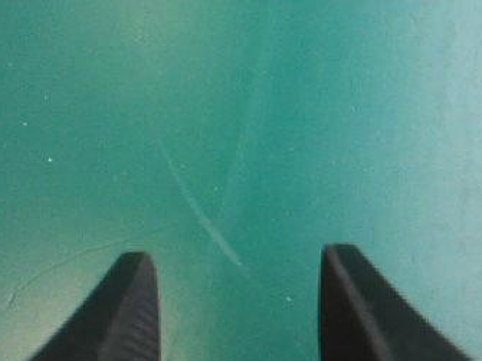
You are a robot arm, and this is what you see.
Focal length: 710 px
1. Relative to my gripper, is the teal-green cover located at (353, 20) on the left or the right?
Right
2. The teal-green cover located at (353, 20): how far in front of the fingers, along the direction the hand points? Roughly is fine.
~17cm
